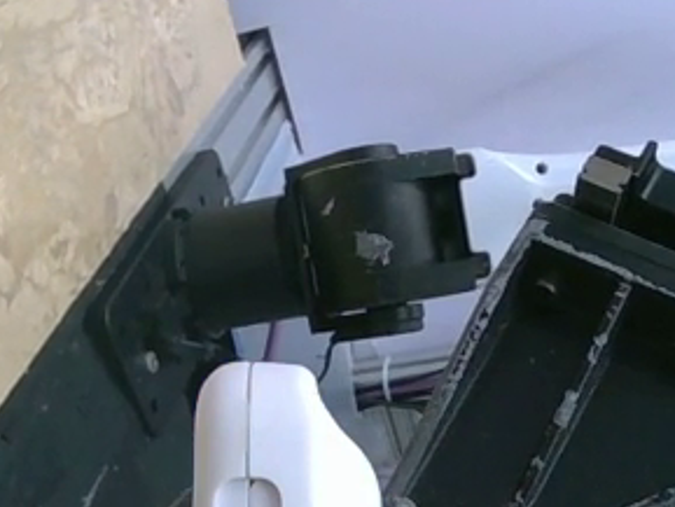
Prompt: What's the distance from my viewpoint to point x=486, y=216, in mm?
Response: 467 mm.

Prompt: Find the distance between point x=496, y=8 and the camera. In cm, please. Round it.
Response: 73 cm.

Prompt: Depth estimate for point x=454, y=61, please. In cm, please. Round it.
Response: 75 cm.

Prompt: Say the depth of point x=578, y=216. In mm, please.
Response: 198 mm.

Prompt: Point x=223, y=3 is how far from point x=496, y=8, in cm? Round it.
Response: 19 cm.

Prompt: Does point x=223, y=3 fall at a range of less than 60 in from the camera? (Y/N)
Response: Y.

